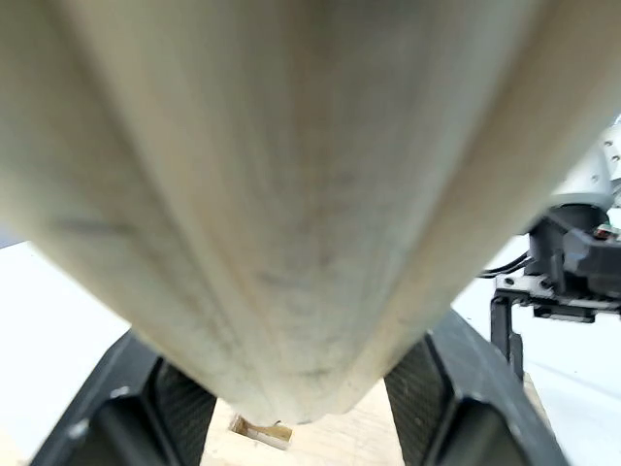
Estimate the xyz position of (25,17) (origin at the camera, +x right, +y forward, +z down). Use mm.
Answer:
(-28, 27, -22)

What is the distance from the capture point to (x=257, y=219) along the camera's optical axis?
0.039 meters

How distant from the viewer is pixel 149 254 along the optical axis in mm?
42

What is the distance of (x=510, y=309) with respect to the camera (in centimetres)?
20.9

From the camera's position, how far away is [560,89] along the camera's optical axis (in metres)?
0.034

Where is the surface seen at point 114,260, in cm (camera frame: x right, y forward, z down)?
(-2.8, 4.2, 0.2)

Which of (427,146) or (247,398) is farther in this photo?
(247,398)

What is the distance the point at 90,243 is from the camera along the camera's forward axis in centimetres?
4.0

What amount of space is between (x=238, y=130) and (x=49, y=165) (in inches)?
0.91

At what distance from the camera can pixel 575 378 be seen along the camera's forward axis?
28.1 cm

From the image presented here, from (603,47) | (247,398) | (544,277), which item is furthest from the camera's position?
(544,277)

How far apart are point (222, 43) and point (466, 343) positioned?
0.212 feet

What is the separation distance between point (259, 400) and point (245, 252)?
0.162ft

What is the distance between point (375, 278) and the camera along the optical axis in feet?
0.160

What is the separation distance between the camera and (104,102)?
33mm

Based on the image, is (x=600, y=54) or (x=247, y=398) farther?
(x=247, y=398)
